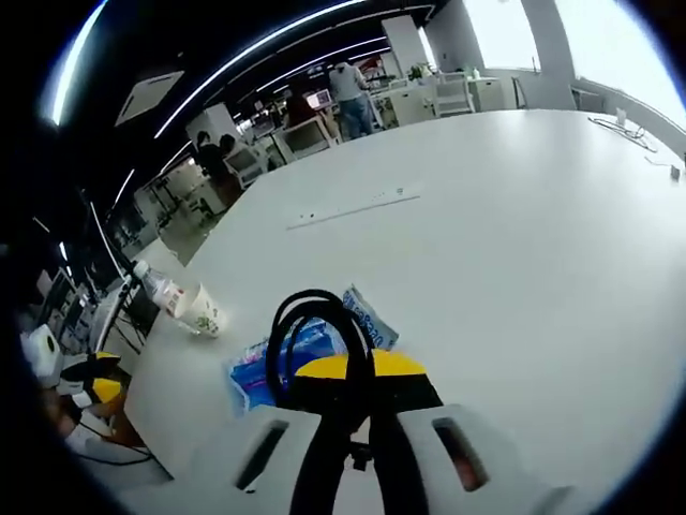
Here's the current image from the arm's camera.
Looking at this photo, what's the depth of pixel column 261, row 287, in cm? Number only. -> 37.2
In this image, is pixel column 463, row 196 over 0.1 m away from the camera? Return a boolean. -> True
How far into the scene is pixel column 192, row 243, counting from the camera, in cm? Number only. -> 326.5
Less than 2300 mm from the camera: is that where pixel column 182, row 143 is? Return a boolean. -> False
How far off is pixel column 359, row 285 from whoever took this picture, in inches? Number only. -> 11.7
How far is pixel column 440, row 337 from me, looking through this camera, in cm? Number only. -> 20.4
